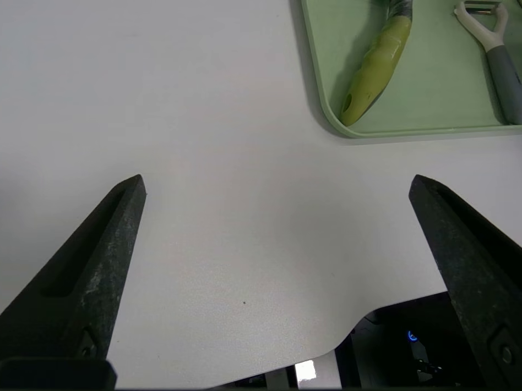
Because of the tray at 438,97, which side of the frame is the safe lane, left or right?
Answer:
left
On which side should I place a label so it sits over the peeler handle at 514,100, left or right?
Answer:
right
